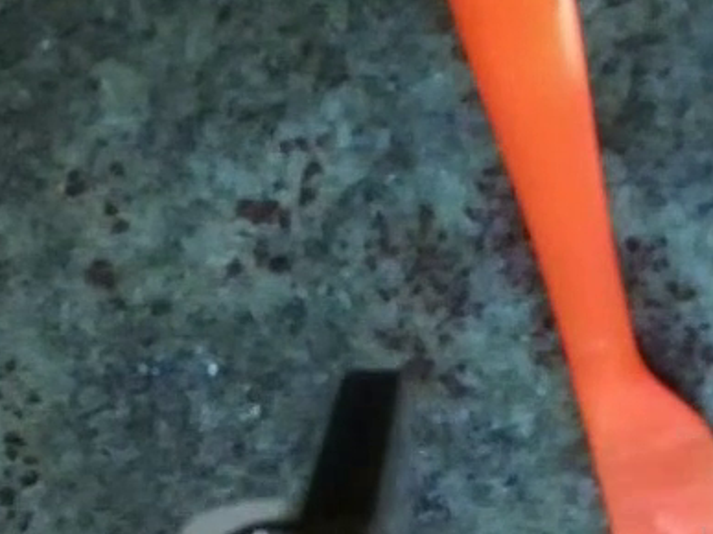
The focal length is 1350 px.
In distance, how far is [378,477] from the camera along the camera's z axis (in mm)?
131

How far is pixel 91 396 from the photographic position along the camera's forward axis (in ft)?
0.842

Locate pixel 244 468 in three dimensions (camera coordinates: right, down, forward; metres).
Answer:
(-0.020, 0.037, 0.252)

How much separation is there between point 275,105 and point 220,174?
0.016 m

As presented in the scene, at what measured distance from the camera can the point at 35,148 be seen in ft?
0.850

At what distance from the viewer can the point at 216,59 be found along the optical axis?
25.4 cm

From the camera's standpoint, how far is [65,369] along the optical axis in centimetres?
25.8

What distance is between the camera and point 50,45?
25.9 cm

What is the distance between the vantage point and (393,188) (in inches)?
9.79

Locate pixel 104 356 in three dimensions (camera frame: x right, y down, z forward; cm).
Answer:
(-4.6, 1.7, 25.6)

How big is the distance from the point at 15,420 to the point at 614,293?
0.113m

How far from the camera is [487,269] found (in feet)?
0.807

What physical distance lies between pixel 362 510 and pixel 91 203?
14.4 centimetres

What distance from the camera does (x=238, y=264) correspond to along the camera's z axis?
0.830 ft

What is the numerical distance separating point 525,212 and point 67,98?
0.288ft

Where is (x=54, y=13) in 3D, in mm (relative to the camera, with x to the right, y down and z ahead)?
(-55, -47, 259)
